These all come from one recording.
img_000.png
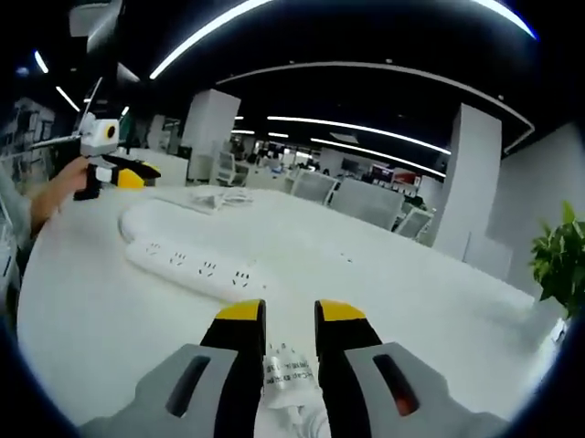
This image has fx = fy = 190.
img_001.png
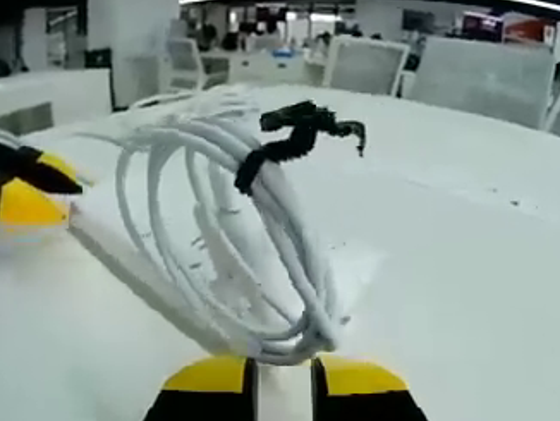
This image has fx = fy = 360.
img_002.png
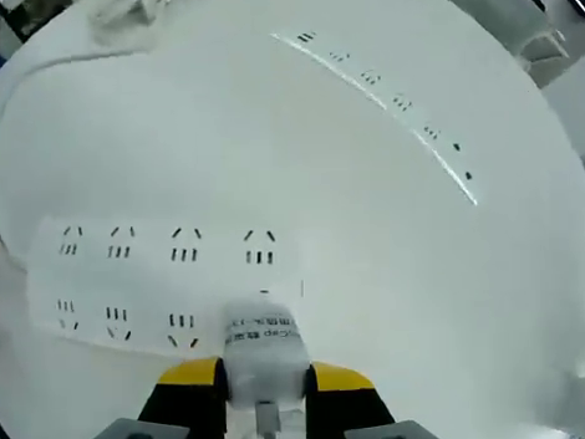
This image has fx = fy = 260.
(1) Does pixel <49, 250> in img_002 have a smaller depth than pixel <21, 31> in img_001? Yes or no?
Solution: yes
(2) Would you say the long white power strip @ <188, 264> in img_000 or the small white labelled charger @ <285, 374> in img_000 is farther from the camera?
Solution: the long white power strip
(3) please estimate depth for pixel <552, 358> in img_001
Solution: about 136 millimeters
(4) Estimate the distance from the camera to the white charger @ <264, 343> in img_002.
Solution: about 100 millimeters
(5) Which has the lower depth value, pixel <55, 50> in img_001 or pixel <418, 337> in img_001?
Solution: pixel <418, 337> in img_001
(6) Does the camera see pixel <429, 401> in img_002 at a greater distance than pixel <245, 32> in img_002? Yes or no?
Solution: no
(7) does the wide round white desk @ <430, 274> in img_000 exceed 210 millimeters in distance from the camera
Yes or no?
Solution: yes
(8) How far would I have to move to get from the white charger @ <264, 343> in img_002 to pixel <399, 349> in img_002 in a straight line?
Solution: about 134 millimeters
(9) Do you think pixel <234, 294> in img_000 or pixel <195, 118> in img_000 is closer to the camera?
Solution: pixel <234, 294> in img_000
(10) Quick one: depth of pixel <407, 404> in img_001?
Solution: about 76 millimeters
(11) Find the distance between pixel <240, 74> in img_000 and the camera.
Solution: about 3073 millimeters
